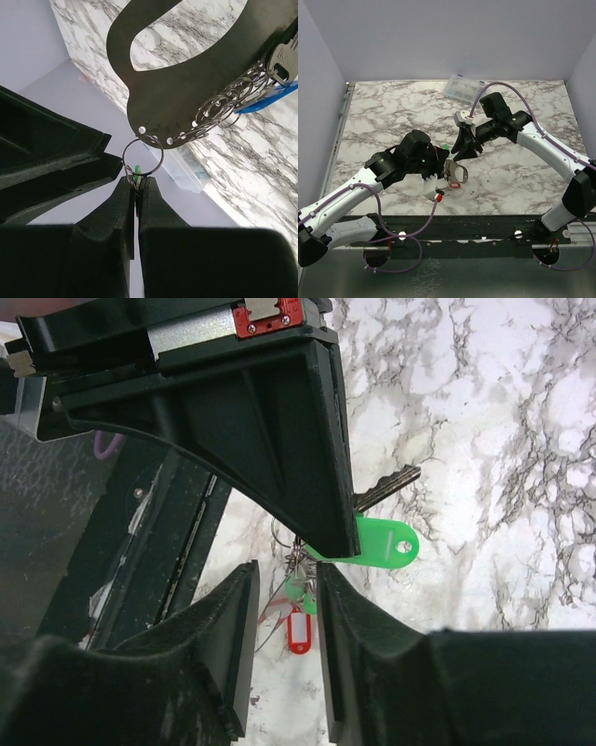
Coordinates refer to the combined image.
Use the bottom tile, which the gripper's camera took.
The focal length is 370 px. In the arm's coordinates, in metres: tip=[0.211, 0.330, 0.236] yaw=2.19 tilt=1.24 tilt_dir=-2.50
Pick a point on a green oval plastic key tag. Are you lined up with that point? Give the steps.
Green oval plastic key tag: pixel (377, 546)
Where the gripper would land if lowered straight down: (317, 627)
Offset right in the image ≈ 0.038 m
Offset up in the image ≈ 0.010 m
Image right, in the arm's axes = (cos(yaw), sin(yaw)) = (cos(2.19), sin(2.19)) = (-0.580, 0.814)
Image up, in the arm's axes = (-sin(yaw), cos(yaw)) = (-0.814, -0.580)
Move = offset right × image right + offset up × image up = 0.038 × (-0.580, 0.814) + 0.010 × (-0.814, -0.580) = (-0.030, 0.025) m
Goal = tip + move = (0.211, 0.330) + (-0.030, 0.025) = (0.181, 0.355) m
Distance to move = √((-0.030)² + 0.025²) = 0.039 m
Lined up (within 0.02 m)? 0.039 ≥ 0.02, so no
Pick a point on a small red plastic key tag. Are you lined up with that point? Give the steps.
Small red plastic key tag: pixel (298, 631)
Where the gripper would land if lowered straight down: (317, 627)
Offset right in the image ≈ -0.017 m
Offset up in the image ≈ -0.004 m
Image right, in the arm's axes = (cos(yaw), sin(yaw)) = (cos(2.19), sin(2.19)) = (-0.580, 0.814)
Image up, in the arm's axes = (-sin(yaw), cos(yaw)) = (-0.814, -0.580)
Move = offset right × image right + offset up × image up = -0.017 × (-0.580, 0.814) + (-0.004) × (-0.814, -0.580) = (0.013, -0.012) m
Goal = tip + move = (0.211, 0.330) + (0.013, -0.012) = (0.224, 0.318) m
Distance to move = √(0.013² + (-0.012)²) = 0.018 m
Lined up (within 0.02 m)? 0.018 < 0.02, so yes
